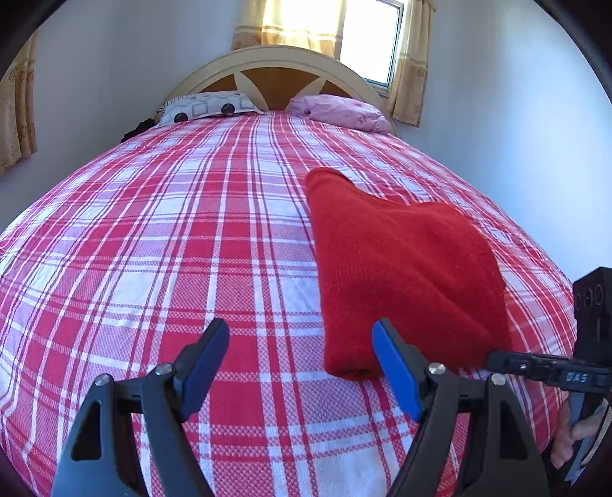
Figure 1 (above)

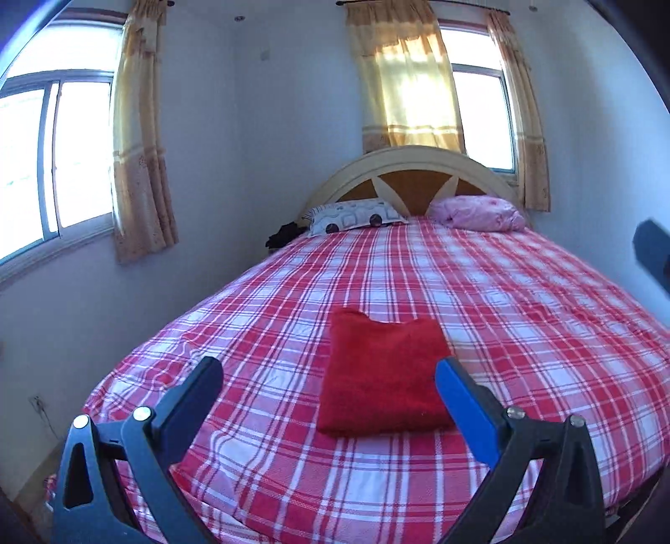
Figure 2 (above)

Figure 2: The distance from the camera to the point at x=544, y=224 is 149.6 cm.
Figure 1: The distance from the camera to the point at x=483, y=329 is 14.9 cm.
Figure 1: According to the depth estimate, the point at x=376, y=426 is 12.1 cm from the camera.
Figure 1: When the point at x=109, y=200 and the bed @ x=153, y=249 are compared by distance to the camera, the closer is the bed @ x=153, y=249.
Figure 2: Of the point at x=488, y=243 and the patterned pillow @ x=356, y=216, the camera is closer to the point at x=488, y=243.
